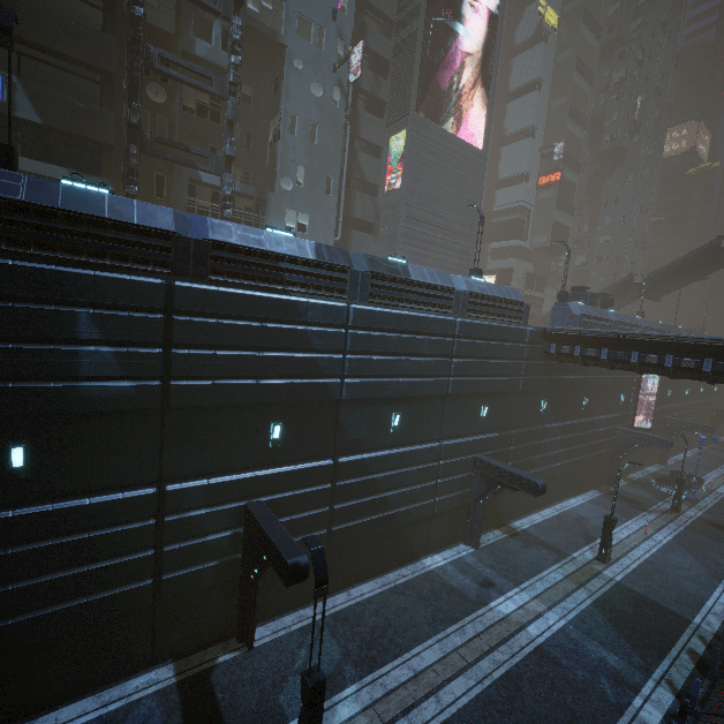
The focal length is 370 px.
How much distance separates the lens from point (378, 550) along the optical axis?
54.5 ft

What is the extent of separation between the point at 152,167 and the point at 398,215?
16.6m

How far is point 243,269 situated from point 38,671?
1238cm

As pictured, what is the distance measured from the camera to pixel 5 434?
8.86m

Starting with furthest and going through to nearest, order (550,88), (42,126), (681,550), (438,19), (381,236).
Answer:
(550,88)
(438,19)
(381,236)
(681,550)
(42,126)

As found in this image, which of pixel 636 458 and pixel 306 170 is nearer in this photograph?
pixel 306 170

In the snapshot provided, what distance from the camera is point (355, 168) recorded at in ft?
94.9

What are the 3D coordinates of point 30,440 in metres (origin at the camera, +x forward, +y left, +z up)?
(9.15, 8.19, -1.95)

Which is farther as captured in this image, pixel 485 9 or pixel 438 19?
pixel 438 19

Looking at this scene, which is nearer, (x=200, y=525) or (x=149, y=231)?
(x=149, y=231)

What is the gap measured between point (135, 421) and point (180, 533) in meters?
3.78

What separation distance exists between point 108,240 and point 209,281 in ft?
8.63

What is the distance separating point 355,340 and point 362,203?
1969 cm

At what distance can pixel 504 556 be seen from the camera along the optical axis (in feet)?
62.9

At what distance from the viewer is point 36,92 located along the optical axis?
15.0 meters

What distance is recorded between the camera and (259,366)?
1203 cm

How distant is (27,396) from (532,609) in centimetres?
1918

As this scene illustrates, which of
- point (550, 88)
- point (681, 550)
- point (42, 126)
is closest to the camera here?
point (42, 126)

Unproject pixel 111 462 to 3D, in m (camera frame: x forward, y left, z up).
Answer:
(10.20, 6.91, -2.78)

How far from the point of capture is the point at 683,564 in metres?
20.0

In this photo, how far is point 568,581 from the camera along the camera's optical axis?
17591 mm

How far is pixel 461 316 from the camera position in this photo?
58.9 ft

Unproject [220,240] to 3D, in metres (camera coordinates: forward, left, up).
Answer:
(11.31, 4.32, 3.73)
